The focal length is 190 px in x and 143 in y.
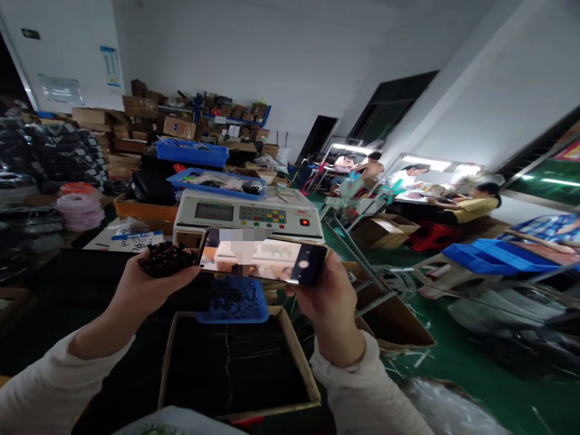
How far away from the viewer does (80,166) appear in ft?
4.706

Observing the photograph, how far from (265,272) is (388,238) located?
303.1cm

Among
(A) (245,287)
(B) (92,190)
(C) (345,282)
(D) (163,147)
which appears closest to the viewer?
(C) (345,282)

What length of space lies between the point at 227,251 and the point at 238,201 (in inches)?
15.10

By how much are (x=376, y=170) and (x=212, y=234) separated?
161.33 inches

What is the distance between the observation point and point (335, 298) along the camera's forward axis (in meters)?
0.233

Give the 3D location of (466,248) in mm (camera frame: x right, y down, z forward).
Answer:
(1647, 413, 2508)

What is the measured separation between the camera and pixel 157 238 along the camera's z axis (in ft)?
2.185

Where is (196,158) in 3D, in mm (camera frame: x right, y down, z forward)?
(-455, -394, 860)

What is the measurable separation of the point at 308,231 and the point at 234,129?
10.734 ft

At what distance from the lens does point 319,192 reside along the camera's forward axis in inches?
176.90

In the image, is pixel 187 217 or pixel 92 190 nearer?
pixel 187 217

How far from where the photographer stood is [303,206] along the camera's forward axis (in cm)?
68.4

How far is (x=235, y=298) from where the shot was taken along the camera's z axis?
24.19 inches

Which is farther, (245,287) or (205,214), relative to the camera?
(245,287)

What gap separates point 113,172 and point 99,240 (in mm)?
2689

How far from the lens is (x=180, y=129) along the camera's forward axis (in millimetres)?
2270

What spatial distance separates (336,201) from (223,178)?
1.083 meters

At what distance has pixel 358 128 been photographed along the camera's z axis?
4.741m

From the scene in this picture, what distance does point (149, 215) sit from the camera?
0.665m

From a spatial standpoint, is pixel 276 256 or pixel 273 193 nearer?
pixel 276 256

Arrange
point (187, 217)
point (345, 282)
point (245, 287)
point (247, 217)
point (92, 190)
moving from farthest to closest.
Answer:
point (92, 190) > point (245, 287) > point (247, 217) > point (187, 217) > point (345, 282)

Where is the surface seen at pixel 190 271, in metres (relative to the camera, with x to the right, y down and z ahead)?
(-0.112, 0.085, 0.197)
